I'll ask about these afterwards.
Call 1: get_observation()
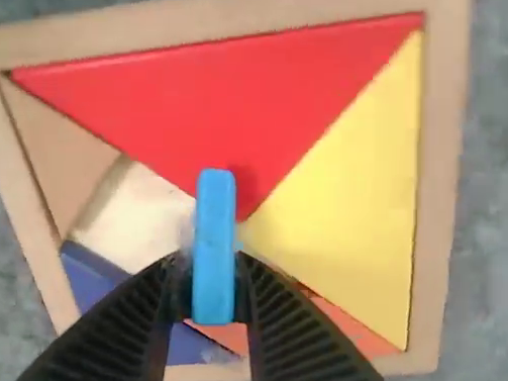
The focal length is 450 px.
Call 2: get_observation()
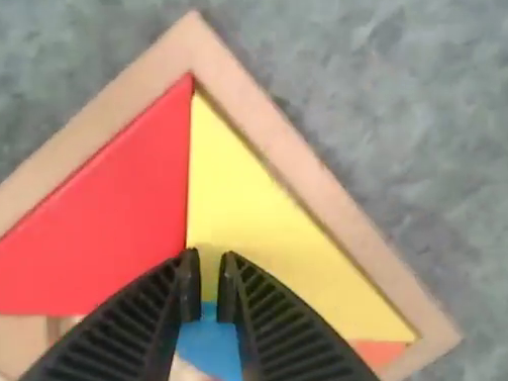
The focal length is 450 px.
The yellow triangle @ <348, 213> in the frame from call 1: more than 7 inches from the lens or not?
no
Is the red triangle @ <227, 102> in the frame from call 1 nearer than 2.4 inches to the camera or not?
no
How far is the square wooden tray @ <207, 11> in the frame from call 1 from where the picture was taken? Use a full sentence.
The square wooden tray @ <207, 11> in the frame from call 1 appears at a camera distance of 4.0 inches.
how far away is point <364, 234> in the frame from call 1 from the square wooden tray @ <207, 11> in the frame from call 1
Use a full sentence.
The distance of the square wooden tray @ <207, 11> in the frame from call 1 from point <364, 234> in the frame from call 1 is about 2.8 inches.
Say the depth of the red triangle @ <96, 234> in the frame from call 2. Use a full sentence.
The red triangle @ <96, 234> in the frame from call 2 appears at a camera distance of 4.6 inches.
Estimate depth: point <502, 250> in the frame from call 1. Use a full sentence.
The depth of point <502, 250> in the frame from call 1 is 5.6 inches.
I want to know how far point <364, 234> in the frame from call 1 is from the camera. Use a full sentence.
Looking through the camera, point <364, 234> in the frame from call 1 is about 5.0 inches away.
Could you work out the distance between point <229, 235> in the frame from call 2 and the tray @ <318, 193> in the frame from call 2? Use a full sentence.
The 3D distance between point <229, 235> in the frame from call 2 and the tray @ <318, 193> in the frame from call 2 comes to 1.0 inches.
